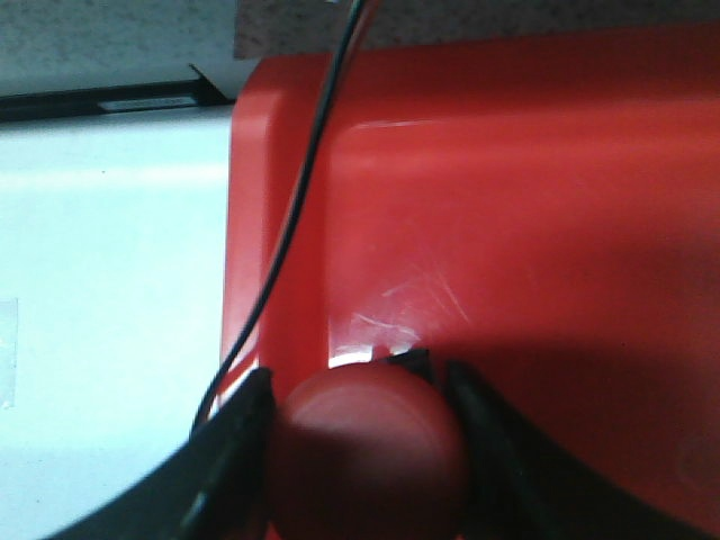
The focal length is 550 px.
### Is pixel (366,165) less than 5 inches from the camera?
No.

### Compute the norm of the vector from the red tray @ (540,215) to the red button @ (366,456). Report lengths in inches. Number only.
4.6

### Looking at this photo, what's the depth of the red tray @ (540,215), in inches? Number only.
7.1

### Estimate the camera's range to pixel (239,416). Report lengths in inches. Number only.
3.6

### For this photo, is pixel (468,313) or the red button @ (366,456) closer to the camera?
red button @ (366,456)

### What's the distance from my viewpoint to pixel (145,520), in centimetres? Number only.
6.5

